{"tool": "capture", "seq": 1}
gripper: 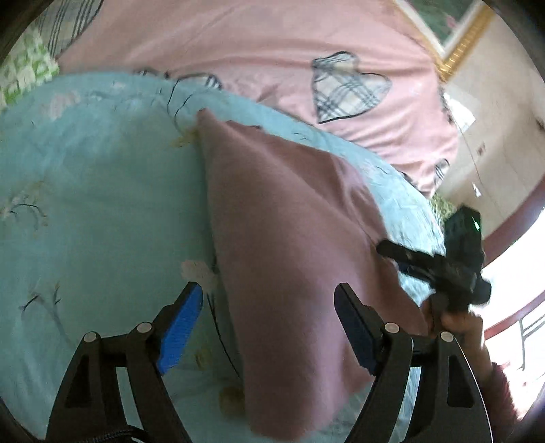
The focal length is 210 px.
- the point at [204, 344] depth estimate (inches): 5.7
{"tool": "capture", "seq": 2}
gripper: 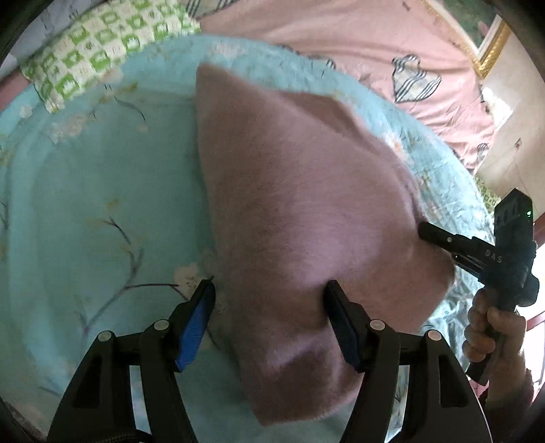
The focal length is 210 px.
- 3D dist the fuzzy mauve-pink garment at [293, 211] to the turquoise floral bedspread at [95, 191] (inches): 6.4
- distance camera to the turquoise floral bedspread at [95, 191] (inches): 5.2
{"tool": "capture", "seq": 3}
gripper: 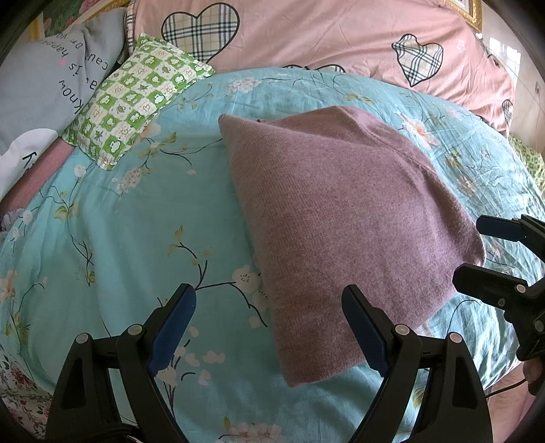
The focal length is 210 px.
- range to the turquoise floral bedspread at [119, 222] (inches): 9.1
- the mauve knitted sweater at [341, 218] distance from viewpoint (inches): 6.0
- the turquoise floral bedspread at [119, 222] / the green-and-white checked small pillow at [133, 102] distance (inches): 11.6
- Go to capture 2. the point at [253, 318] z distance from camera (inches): 4.0
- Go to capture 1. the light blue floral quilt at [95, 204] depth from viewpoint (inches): 5.8
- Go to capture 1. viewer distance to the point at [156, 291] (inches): 5.7
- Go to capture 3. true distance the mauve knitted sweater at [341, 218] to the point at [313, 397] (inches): 5.6
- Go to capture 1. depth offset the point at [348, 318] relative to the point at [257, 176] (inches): -3.3
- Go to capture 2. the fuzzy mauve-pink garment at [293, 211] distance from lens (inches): 4.6
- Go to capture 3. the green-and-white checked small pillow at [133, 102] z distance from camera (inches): 12.8
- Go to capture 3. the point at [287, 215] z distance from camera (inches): 6.1
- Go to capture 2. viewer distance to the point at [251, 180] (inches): 4.9
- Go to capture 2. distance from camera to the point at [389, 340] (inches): 2.4
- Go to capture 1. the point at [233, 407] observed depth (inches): 4.8
